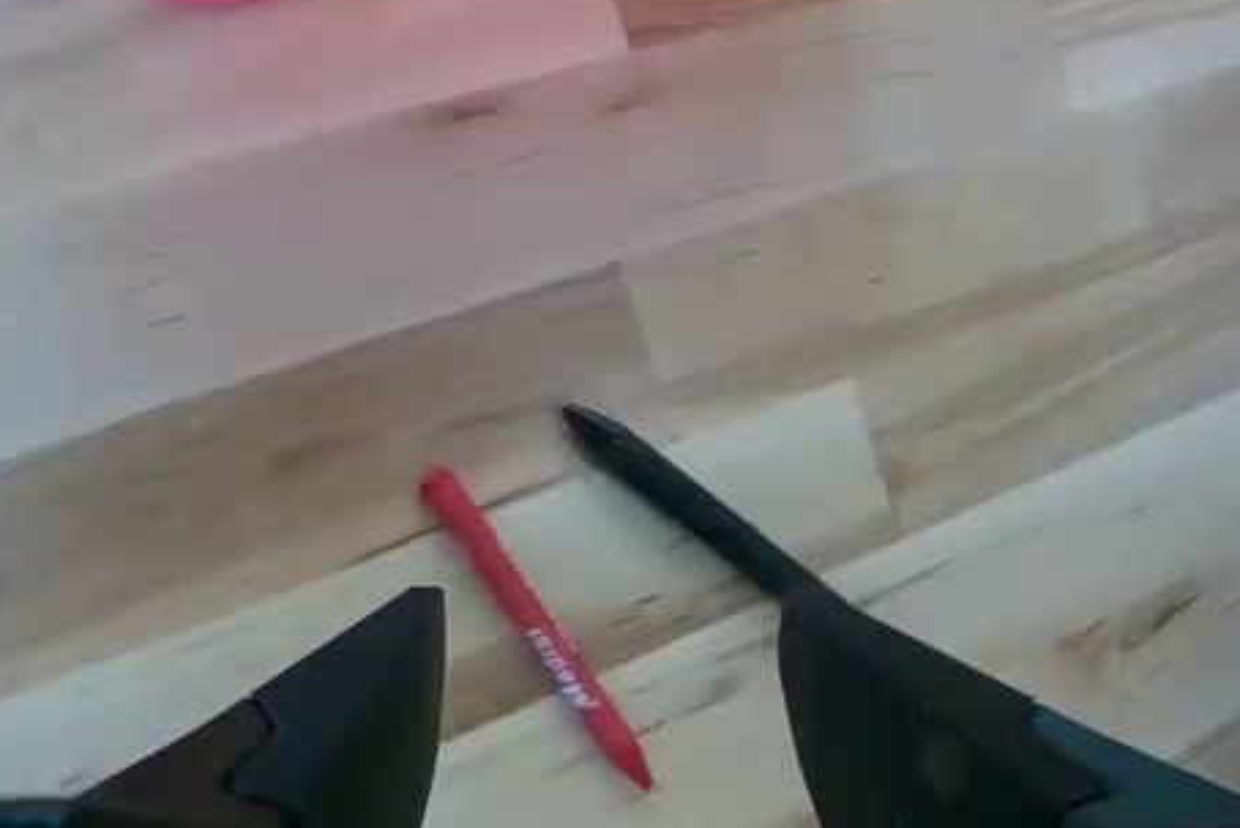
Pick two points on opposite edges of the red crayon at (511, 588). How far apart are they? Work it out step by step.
True span ≈ 8.8 cm
Edge pixels: (431, 474), (649, 785)
Span in the image = √((649 - 431)² + (785 - 474)²) = 380 px
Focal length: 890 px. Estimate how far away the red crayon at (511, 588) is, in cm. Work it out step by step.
Depth = focal length · true span / span in the image = 890 · 8.8 / 380 = 20.6 cm
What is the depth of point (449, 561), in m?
0.193
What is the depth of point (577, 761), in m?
0.202
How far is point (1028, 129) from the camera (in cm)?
22.9
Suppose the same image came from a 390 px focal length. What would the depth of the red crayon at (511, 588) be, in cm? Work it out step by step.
Depth = focal length · true span / span in the image = 390 · 8.8 / 380 = 9.0 cm
